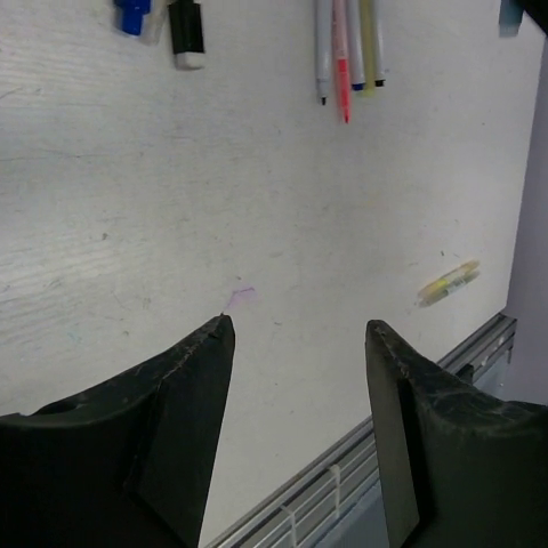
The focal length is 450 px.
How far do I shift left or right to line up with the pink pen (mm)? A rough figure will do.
Right 22 mm
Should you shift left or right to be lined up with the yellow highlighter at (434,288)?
Right
